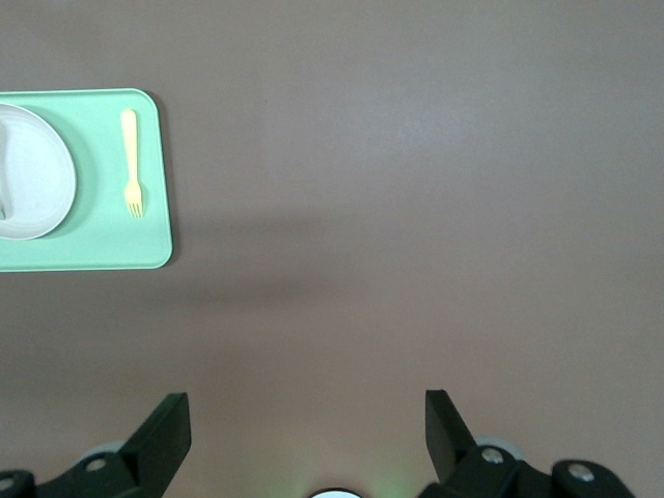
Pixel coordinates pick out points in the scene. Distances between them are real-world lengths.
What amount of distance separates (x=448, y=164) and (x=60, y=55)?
579mm

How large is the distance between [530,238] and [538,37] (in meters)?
0.281

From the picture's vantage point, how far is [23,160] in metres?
0.592

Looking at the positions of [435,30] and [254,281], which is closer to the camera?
[435,30]

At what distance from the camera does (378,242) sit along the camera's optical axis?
614mm

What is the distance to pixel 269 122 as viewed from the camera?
58.1 cm

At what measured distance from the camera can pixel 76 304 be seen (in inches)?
25.40

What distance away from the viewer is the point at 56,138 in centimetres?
58.4

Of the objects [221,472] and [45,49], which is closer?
[45,49]

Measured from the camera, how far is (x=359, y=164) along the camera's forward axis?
1.937 feet

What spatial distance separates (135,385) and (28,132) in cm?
42.6

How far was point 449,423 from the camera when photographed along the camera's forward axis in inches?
4.76

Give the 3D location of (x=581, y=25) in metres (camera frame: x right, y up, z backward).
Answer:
(0.338, 0.309, -0.545)

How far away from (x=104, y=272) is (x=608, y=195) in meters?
0.782

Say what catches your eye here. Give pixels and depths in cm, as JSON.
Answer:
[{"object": "fork", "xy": [132, 162], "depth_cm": 59.1}, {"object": "plate", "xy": [35, 175], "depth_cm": 59.8}]

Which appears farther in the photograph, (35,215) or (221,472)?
(221,472)

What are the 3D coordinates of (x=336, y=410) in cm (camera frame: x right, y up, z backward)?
(0.4, -26.8, -67.3)

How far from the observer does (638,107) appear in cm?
56.5
